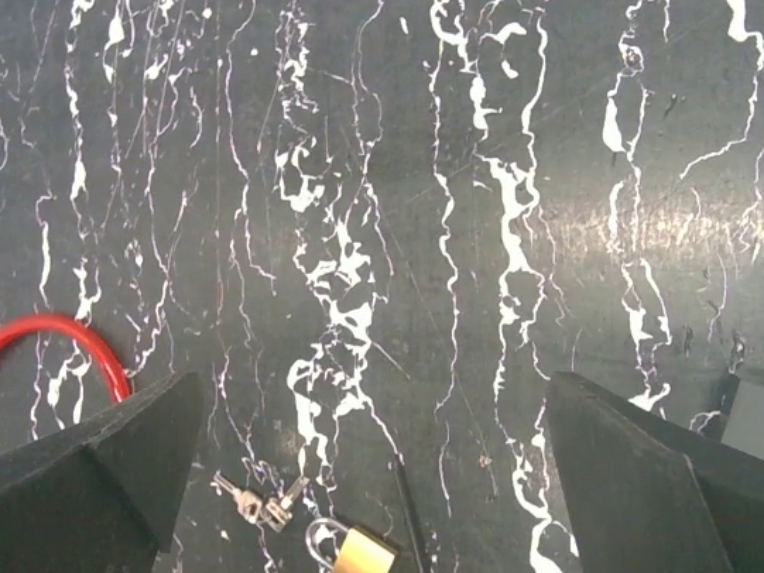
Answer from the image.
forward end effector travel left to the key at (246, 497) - 3.0 in
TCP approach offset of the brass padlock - 1.2 in
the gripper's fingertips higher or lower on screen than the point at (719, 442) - higher
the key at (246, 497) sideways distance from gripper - 3.1 in to the left
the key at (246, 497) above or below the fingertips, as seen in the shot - below
